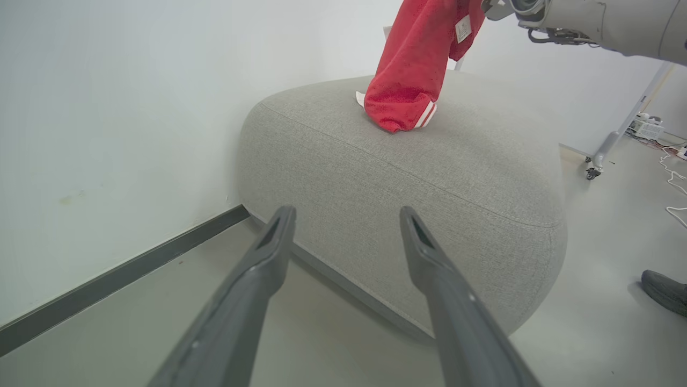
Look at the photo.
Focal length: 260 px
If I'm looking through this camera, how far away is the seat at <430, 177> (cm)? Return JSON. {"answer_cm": 34.6}
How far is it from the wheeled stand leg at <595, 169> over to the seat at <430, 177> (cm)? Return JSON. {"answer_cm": 157.1}
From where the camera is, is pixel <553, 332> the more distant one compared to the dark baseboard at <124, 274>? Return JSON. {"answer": true}
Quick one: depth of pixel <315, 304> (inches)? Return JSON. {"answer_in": 21.0}
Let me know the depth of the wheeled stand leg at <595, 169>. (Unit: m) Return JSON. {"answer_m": 1.333}
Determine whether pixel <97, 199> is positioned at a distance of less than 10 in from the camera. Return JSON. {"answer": false}
